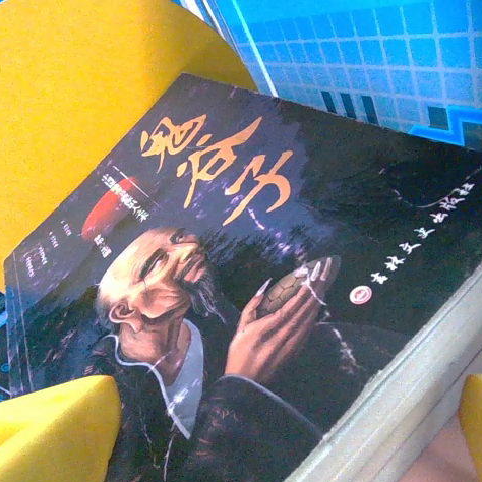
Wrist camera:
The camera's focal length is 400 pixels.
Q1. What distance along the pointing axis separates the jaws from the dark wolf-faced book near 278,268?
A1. 3.2cm or so.

